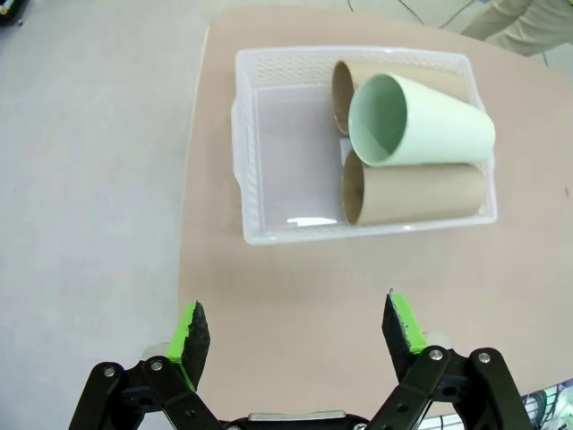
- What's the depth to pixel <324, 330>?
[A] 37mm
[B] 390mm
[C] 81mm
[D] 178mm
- [B] 390mm
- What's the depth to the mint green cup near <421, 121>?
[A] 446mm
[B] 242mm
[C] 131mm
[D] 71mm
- [B] 242mm
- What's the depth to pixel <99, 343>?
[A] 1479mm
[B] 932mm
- [B] 932mm
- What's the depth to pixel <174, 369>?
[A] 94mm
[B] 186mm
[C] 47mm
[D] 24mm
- [A] 94mm
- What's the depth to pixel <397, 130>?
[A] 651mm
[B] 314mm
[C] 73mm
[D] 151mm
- [B] 314mm
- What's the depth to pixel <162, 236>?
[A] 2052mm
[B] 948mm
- [B] 948mm
